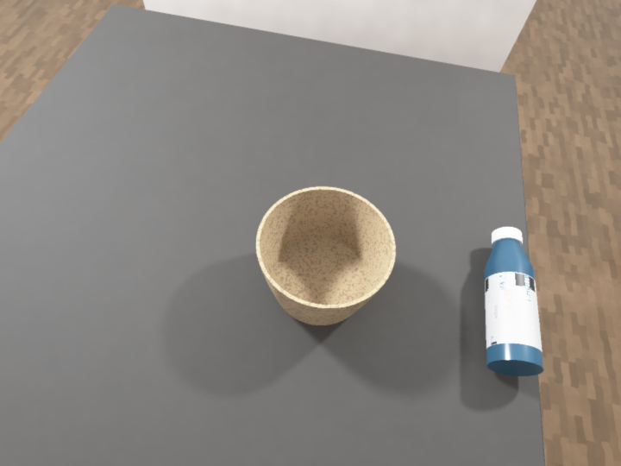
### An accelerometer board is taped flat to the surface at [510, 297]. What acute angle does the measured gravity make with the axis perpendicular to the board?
26 deg

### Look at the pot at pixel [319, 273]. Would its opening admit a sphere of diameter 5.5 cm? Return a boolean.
true

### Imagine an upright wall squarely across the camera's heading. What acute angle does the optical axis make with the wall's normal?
58 deg

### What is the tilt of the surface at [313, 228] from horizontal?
79 deg

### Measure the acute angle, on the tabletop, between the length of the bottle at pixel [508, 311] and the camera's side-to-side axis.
79 deg

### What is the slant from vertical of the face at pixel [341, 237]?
12 deg

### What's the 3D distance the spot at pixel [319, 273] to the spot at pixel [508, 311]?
18.3 cm

